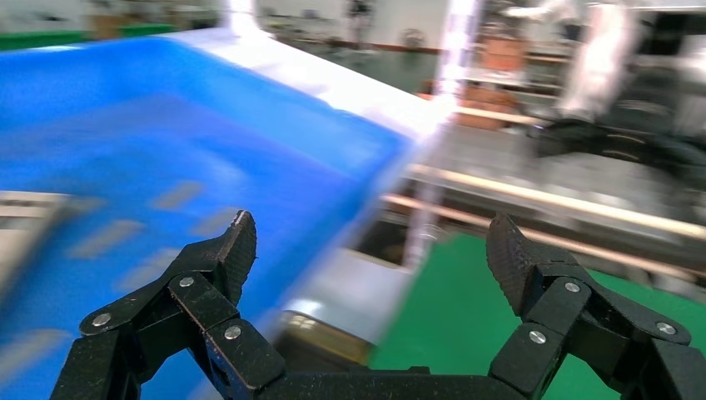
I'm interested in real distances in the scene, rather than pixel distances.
The distance of the point at (660, 365) from the point at (583, 300) is about 2.1cm.
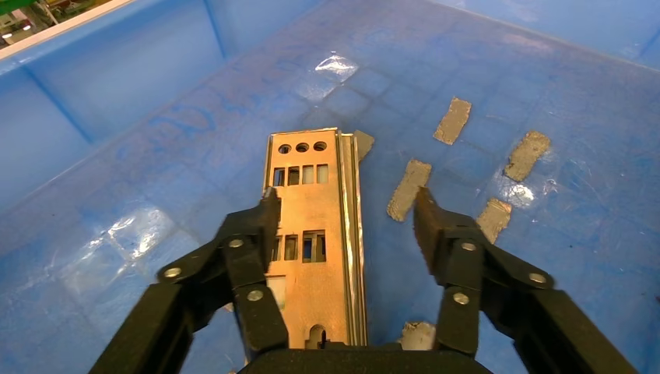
The distance of the point at (237, 63) from the point at (303, 254) is about 21.0cm.
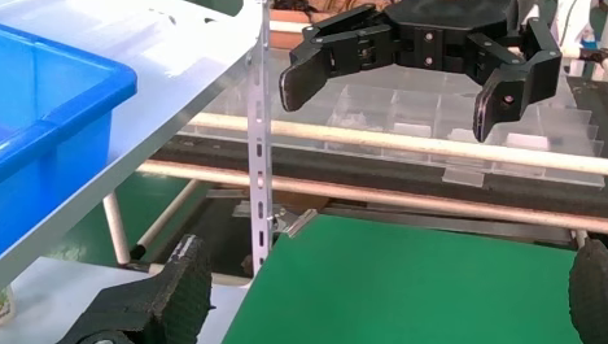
The distance of the point at (173, 103) from the point at (442, 318) is about 38.4cm.
